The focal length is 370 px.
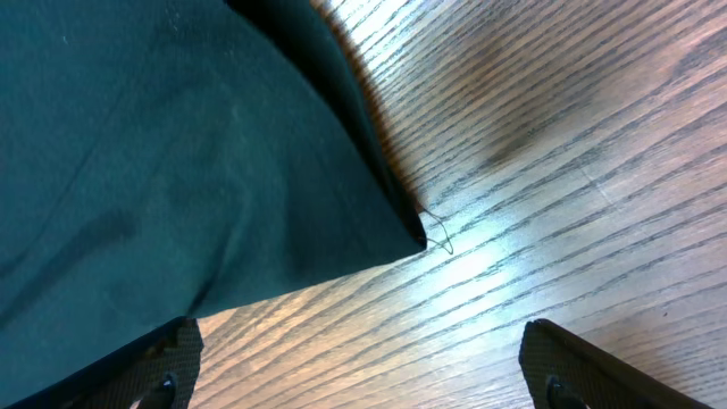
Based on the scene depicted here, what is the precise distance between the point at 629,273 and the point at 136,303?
0.226 metres

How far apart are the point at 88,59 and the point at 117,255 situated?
90 millimetres

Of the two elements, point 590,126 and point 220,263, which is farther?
point 220,263

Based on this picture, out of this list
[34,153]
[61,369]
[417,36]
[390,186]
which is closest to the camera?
[417,36]

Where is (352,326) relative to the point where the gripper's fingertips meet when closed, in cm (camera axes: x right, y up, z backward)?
(-0.3, -2.5, -8.2)

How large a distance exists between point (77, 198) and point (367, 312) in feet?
0.468

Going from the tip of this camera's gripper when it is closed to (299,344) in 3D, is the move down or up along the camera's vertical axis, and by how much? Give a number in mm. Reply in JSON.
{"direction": "down", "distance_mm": 39}

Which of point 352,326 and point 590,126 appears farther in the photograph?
point 352,326

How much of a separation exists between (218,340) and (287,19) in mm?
167

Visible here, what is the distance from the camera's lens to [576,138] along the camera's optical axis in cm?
11.9

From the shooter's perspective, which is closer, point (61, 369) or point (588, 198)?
point (588, 198)

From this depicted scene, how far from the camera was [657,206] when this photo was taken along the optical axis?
0.124 m

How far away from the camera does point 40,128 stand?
157 millimetres

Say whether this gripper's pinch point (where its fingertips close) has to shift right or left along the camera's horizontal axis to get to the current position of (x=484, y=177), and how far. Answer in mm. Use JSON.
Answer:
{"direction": "right", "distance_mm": 45}

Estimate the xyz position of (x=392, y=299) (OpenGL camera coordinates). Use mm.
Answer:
(14, -43, -164)

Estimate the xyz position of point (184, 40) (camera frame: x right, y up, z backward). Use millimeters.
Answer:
(-60, 56, -126)

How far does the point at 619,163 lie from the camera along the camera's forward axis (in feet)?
0.394

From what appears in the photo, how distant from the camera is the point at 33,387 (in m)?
0.244

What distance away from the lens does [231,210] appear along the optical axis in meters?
0.154

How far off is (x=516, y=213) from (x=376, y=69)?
0.072 metres

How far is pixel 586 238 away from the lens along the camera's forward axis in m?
0.134

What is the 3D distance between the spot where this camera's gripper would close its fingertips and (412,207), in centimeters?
6.1

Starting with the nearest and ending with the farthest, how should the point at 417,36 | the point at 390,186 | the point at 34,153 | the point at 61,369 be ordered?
1. the point at 417,36
2. the point at 390,186
3. the point at 34,153
4. the point at 61,369

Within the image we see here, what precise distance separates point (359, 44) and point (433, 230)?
0.073 metres

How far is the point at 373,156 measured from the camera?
0.134 meters

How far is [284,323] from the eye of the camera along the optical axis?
18.5 cm

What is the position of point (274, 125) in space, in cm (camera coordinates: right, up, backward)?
(-3.1, 2.8, -13.4)
